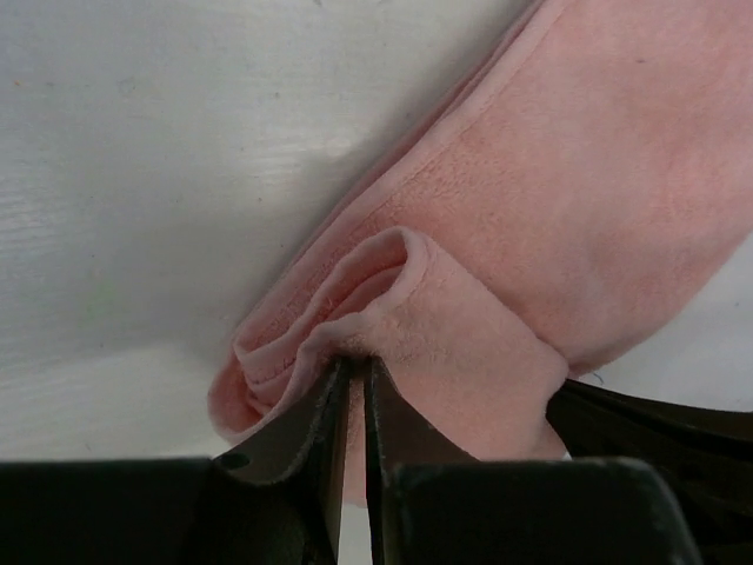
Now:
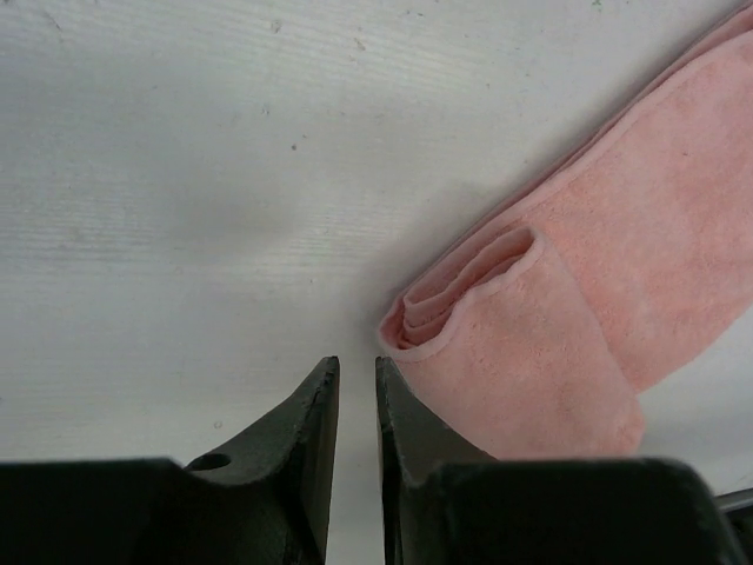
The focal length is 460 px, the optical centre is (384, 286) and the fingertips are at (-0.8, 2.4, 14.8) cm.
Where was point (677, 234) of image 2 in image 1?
[634, 180]
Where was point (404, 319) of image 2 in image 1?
[243, 373]
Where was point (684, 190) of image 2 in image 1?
[641, 115]
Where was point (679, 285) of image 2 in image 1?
[639, 247]
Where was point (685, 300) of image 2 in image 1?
[648, 265]
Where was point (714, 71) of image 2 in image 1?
out of view
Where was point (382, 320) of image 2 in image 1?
[212, 380]
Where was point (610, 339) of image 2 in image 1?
[548, 337]
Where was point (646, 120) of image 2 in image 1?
[575, 13]
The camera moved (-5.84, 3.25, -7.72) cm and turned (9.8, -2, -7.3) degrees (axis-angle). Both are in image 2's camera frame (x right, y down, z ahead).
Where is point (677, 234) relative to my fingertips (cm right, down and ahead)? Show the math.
Match in image 1: (634, 180)
Lens distortion: small
With the camera's turn undone = (634, 180) rotated by (-9.8, 2, 7.3) degrees = (657, 292)
Disparity in y = 292 − 234 = 58 px
Pixels from centre = 292 − 286 = 6 px
Depth = (focal length × move down − pixels from centre × move ahead) / disparity = (460 × 3.25 − 6 × (-7.72)) / 58 = (1495 − (-46.32)) / 58 = 1541.32 / 58 = 26.6 cm
Right of the camera ≈ 17.1 cm
Down from the camera ≈ -3.0 cm
Offset = (right, down, depth) − fingertips = (17.1, -3.0, 26.6) − (-0.8, 2.4, 14.8) = (17.9, -5.4, 11.8) cm
Between the fingers? no
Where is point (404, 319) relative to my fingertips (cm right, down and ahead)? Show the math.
Match in image 1: (243, 373)
Lens distortion: small
With the camera's turn undone = (243, 373) rotated by (-9.8, 2, 7.3) degrees = (239, 438)
Disparity in x = 239 − 404 = -165 px
Pixels from centre = 239 − 384 = -145 px
Depth = (focal length × move right − pixels from centre × move ahead) / disparity = (460 × (-5.84) − (-145) × (-7.72)) / (-165) = (-2686.4 − 1119.4) / (-165) = -3805.8 / (-165) = 23.1 cm
Right of the camera = (x − centre x) × depth / focal length = (404 − 384) × 23.1 / 460 = 1.0 cm
Down from the camera = (y − centre y) × depth / focal length = (319 − 286) × 23.1 / 460 = 1.7 cm
Offset = (right, down, depth) − fingertips = (1.0, 1.7, 23.1) − (-0.8, 2.4, 14.8) = (1.8, -0.7, 8.3) cm
Between the fingers? no
